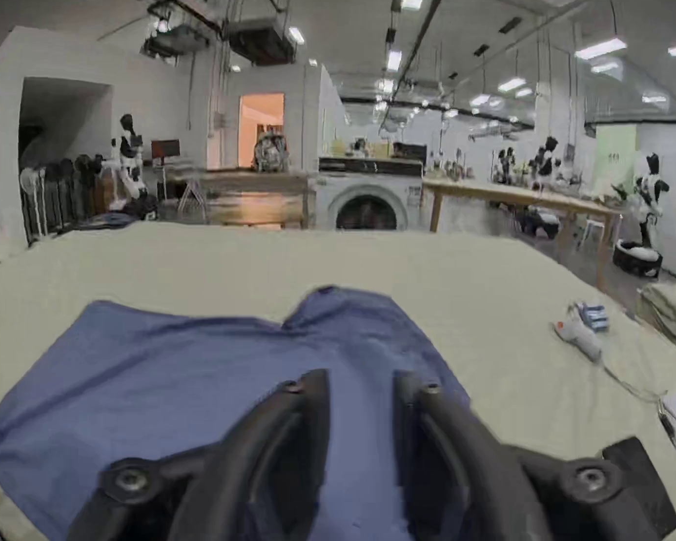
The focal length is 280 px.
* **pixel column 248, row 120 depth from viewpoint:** 6.15 meters.
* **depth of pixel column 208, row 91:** 4.88 meters.
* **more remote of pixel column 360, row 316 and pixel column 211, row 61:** Pixel column 211, row 61.
